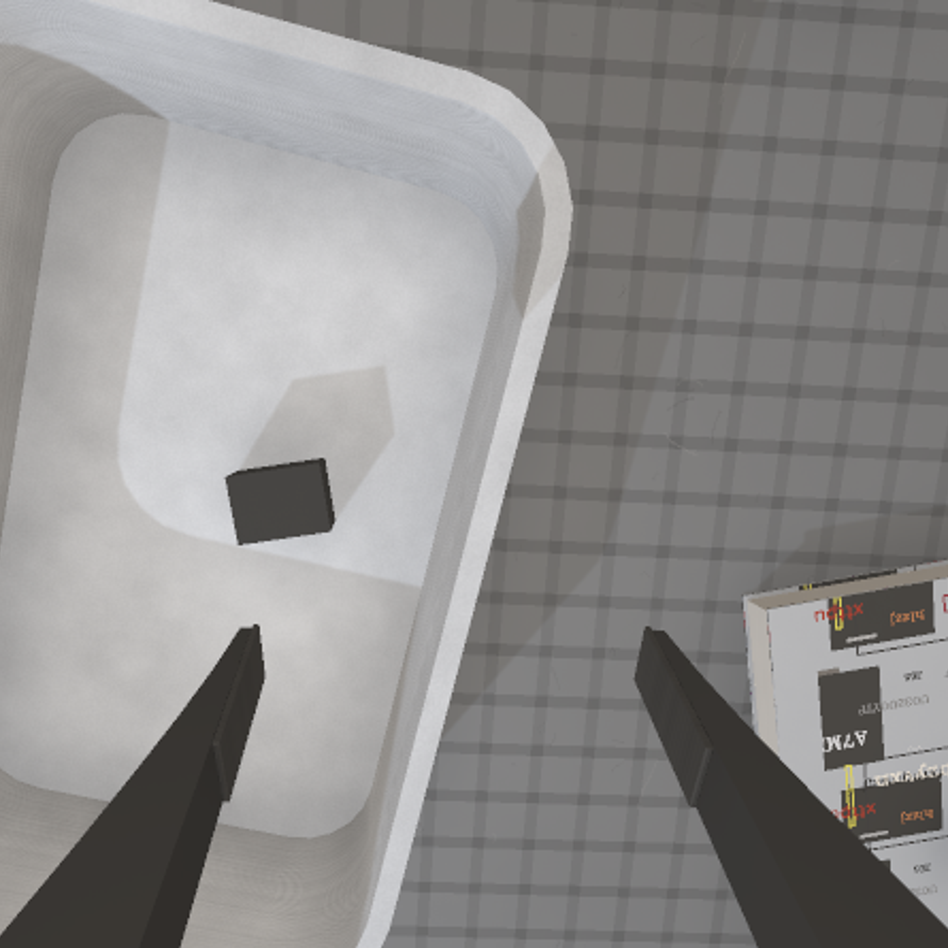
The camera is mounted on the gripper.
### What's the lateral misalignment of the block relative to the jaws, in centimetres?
left 5.6 centimetres

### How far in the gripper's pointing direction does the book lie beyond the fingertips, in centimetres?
7.2 centimetres

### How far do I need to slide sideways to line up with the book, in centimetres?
right 20.3 centimetres

